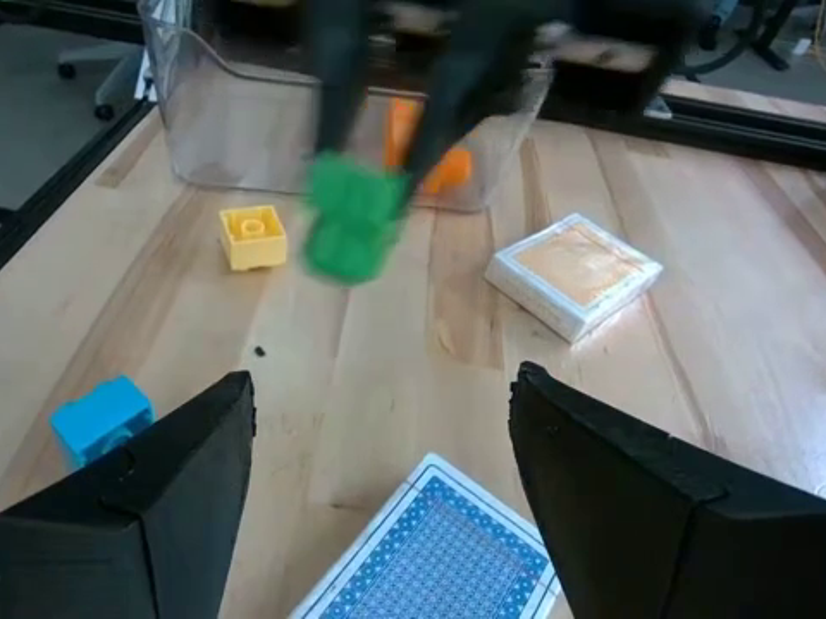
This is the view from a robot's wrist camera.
(1) If this photo were converted to a disparity image with closer points shown lighter, which would be darker, the small blue plastic brick at [97, 422] or the small yellow brick at [255, 238]?
(A) the small blue plastic brick
(B) the small yellow brick
Solution: (B)
(2) Which one, the small blue plastic brick at [97, 422] or the small yellow brick at [255, 238], is not the leftmost of the two?
(A) the small yellow brick
(B) the small blue plastic brick
Solution: (A)
(3) In a camera coordinate system whose z axis points into the scene, would the small yellow brick at [255, 238] sit at a lower z than the small blue plastic brick at [97, 422]?
(A) no
(B) yes
Solution: (A)
(4) Sorting the small yellow brick at [255, 238] and the small blue plastic brick at [97, 422] by pixel row counted from the top, largest first, which ends up first in the list: the small yellow brick at [255, 238] or the small blue plastic brick at [97, 422]?
(A) the small yellow brick
(B) the small blue plastic brick
Solution: (B)
(5) Which half of the frame is the worse place to drop a tool that must not touch the small yellow brick at [255, 238], right or left?
(A) right
(B) left
Solution: (B)
